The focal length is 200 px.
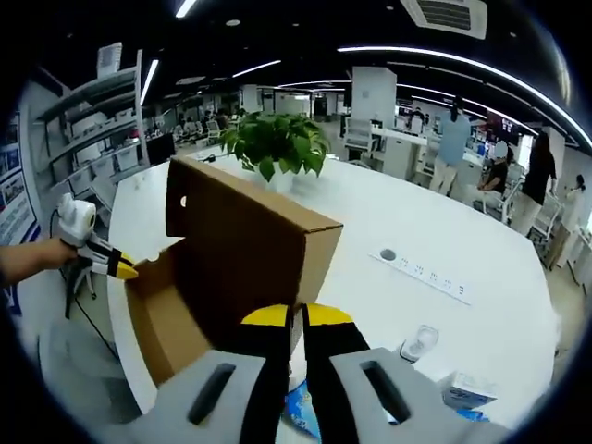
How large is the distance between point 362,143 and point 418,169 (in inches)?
39.84

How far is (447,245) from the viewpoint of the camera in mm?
436

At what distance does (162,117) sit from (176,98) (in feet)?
2.532

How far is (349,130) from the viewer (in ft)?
9.734

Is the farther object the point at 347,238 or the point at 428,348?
the point at 347,238

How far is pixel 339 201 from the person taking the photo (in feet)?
2.138

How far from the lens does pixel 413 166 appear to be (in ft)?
8.953

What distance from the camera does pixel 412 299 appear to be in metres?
0.311

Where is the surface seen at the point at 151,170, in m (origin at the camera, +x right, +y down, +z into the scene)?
(-1.092, -0.361, 1.133)

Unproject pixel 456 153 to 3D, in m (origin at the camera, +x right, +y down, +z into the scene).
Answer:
(1.937, -0.799, 1.679)

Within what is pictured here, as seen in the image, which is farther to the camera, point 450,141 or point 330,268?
point 450,141

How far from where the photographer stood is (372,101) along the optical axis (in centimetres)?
431.9

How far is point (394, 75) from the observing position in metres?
3.912

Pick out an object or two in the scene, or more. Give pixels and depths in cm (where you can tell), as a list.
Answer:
- small carton [467,388]
- potted green plant [277,143]: 56.2 cm
- power strip [421,270]: 37.1 cm
- clear cup [418,344]
- brown cardboard shoe box [162,314]: 27.1 cm

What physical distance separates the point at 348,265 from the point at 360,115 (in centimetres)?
547.2

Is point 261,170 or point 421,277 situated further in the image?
point 261,170

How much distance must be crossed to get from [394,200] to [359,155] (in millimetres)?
3011

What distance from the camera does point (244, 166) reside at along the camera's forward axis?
0.631 m
